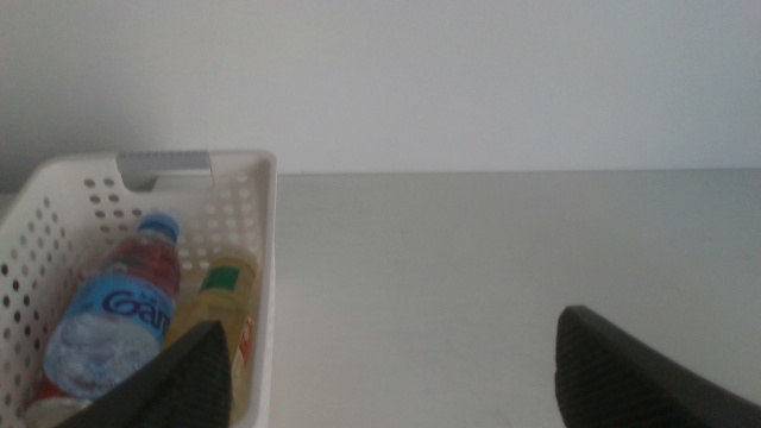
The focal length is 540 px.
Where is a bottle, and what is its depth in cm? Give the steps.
Position in the image: (109, 333)
Edges: (82, 284), (166, 331)
Size in the image = sqrt((166 - 82)^2 + (331 - 284)^2) = 96 px
Actual size ≈ 6.3 cm
Depth = focal length * actual size / size in the image = 540 * 6.3 / 96 = 35.4 cm
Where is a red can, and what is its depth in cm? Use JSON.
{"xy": [54, 404], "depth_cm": 32.1}
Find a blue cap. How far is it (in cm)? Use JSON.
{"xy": [157, 221], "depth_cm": 45.0}
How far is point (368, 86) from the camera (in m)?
0.607
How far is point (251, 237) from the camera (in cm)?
48.9
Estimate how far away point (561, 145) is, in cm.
67.1
